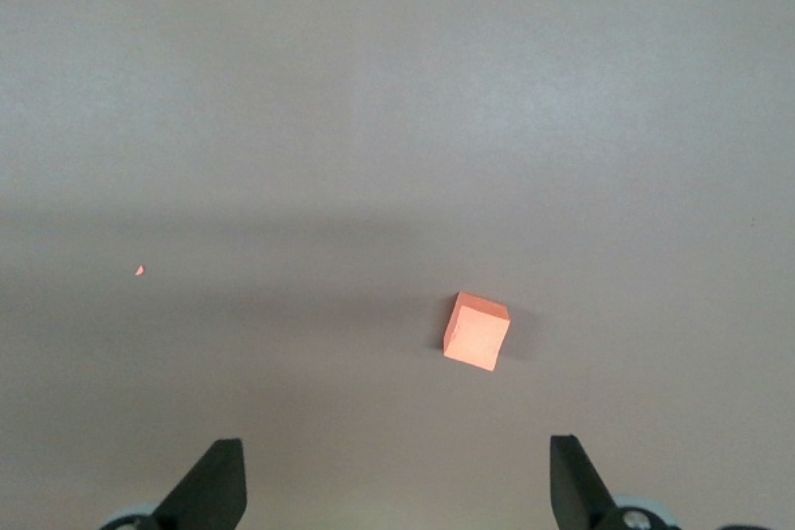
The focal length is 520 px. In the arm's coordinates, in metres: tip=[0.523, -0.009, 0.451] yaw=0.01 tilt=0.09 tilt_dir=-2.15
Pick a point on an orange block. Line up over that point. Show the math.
Orange block: pixel (475, 332)
Where the gripper would land: (438, 232)
Gap right in the picture ≈ 0.041 m
Gap up in the picture ≈ -0.102 m
Picture right, in the arm's axes = (cos(yaw), sin(yaw)) = (cos(0.01), sin(0.01)) = (1.000, 0.010)
Picture up, in the arm's axes = (-sin(yaw), cos(yaw)) = (-0.010, 1.000)
Move = gap right · picture right + gap up · picture up = 0.041 · (1.000, 0.010) + (-0.102) · (-0.010, 1.000) = (0.042, -0.102) m
New position = tip + move = (0.523, -0.009) + (0.042, -0.102) = (0.565, -0.111) m
Length of the move = √(0.042² + (-0.102)²) = 0.110 m
Lined up before the move (within 0.02 m)? 0.110 ≥ 0.02, so no
